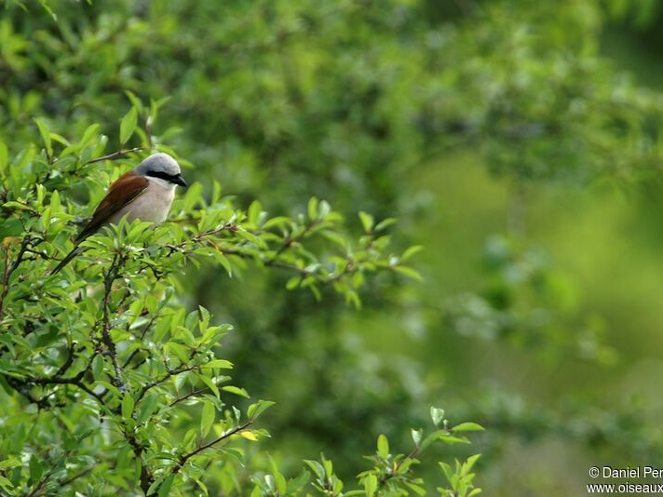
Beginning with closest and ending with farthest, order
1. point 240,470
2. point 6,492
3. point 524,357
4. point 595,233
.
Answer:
point 6,492, point 240,470, point 595,233, point 524,357

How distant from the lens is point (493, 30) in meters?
14.0

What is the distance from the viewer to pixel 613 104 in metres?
13.1

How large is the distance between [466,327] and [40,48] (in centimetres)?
472

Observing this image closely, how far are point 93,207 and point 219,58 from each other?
4681 mm

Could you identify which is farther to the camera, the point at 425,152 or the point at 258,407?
the point at 425,152

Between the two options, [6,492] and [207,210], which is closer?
[6,492]

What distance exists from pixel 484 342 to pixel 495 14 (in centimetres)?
1280

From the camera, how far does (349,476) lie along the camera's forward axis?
13470 millimetres

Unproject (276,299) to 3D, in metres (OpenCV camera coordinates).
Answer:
(-0.42, 0.38, 14.04)

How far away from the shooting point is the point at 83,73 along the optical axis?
9.73 meters

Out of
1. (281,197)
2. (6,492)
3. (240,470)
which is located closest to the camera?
(6,492)

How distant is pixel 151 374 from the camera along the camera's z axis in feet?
19.0

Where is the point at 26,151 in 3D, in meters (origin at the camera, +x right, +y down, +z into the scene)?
(-1.12, -0.36, 6.81)

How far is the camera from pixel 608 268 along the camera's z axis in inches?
1031

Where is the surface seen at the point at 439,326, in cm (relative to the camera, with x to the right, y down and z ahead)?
(90, 65, 1561)

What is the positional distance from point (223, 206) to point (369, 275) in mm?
4884

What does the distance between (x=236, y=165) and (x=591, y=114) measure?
8.30ft

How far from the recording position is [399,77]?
42.1ft

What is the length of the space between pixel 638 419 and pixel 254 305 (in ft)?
9.82

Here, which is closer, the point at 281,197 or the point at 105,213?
the point at 105,213

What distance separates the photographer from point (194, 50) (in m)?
11.2

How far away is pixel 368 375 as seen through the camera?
47.6ft
